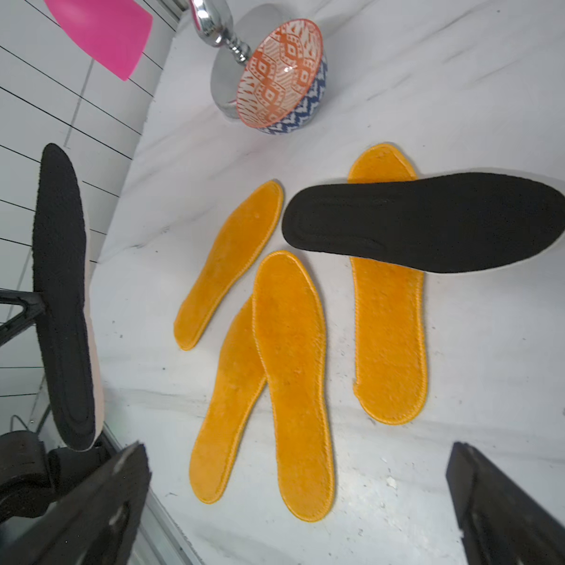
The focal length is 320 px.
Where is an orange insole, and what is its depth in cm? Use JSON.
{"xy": [247, 230], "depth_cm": 39.7}
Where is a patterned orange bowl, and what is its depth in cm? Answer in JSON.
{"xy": [285, 75], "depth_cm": 38.6}
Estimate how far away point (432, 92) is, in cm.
29.8
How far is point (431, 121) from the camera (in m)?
0.295
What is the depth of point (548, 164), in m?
0.235
